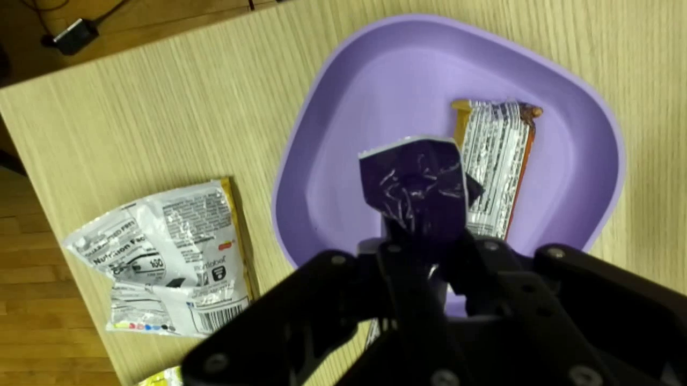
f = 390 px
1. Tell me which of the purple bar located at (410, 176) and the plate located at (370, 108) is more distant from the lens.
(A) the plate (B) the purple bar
A
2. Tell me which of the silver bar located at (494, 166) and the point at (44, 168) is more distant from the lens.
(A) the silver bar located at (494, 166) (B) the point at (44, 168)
B
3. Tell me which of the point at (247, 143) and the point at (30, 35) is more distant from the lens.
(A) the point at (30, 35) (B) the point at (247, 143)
A
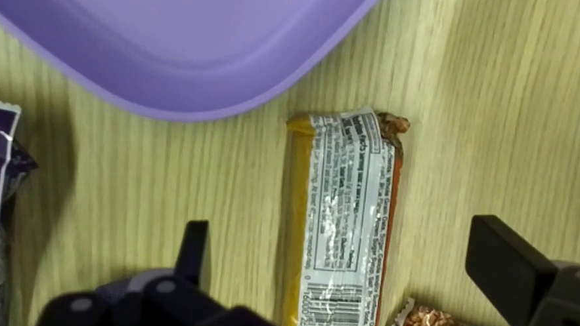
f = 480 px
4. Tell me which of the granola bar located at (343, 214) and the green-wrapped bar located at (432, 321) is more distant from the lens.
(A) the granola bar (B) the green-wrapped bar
B
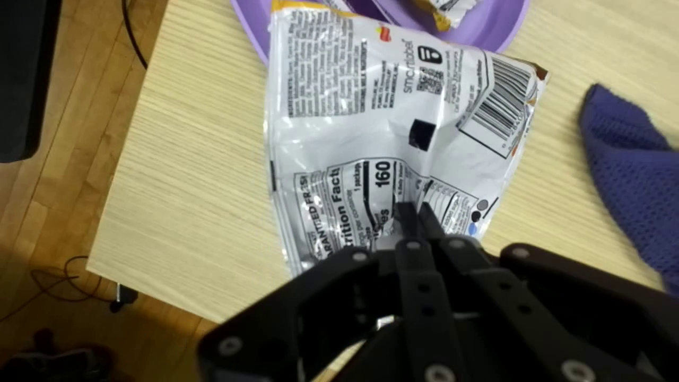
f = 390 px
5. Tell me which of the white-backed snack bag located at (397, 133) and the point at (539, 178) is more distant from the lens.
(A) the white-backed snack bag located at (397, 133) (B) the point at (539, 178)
B
